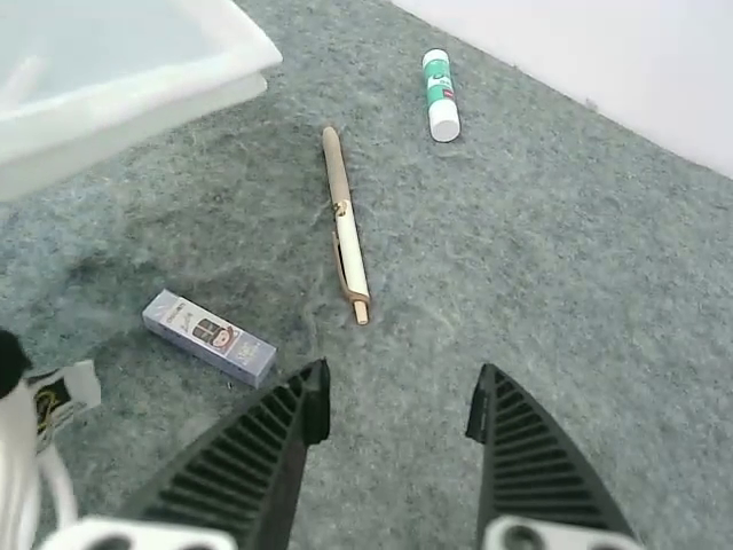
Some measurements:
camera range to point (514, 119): 36.8 centimeters
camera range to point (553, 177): 34.3 centimeters
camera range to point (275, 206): 29.1 centimeters
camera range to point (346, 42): 38.4 centimeters
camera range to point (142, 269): 25.5 centimeters
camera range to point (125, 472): 20.8 centimeters
